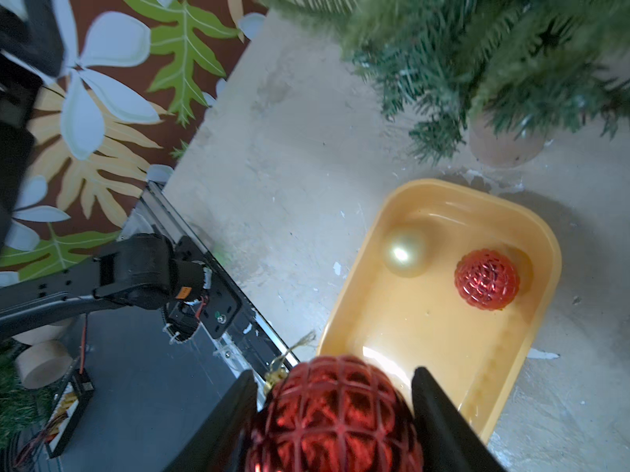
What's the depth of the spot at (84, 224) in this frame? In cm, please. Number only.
58.8

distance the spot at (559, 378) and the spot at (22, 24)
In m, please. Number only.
0.451

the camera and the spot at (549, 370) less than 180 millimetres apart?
nope

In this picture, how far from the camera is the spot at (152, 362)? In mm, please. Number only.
500

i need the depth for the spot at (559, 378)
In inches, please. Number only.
9.2

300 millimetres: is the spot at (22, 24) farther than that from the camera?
nope

